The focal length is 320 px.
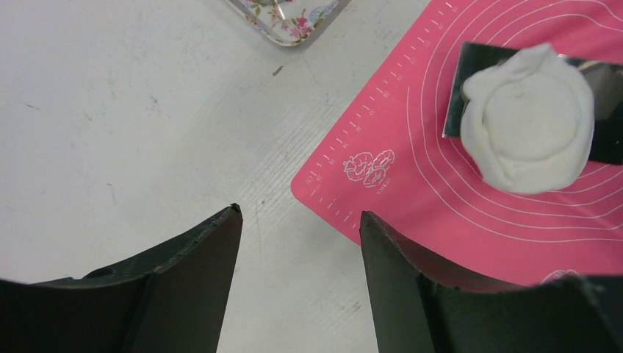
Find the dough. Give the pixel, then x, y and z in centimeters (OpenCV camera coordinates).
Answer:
(530, 118), at (15.4, -4.3, 21.9)

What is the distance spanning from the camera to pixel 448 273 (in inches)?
2.98

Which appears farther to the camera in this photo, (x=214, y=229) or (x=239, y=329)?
(x=239, y=329)

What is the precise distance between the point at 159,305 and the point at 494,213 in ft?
0.945

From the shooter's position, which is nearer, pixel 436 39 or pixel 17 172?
pixel 436 39

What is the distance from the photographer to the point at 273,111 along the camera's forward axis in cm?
29.8

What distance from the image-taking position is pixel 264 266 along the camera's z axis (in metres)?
0.303

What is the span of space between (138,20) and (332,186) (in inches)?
9.80

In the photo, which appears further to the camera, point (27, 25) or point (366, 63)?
point (27, 25)

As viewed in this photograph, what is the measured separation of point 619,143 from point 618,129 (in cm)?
1.0

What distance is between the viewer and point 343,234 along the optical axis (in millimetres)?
295

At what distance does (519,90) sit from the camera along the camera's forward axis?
0.221 meters

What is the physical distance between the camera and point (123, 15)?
0.309 meters

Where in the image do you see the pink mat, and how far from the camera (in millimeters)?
(455, 191), 284 millimeters

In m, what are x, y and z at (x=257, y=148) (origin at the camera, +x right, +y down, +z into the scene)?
(-0.049, -0.030, 0.300)

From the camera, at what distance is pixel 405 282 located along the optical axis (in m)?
0.077

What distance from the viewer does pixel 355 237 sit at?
29.4 centimetres

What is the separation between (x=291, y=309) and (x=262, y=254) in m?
0.058

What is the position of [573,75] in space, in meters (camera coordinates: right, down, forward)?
(0.183, -0.073, 0.218)
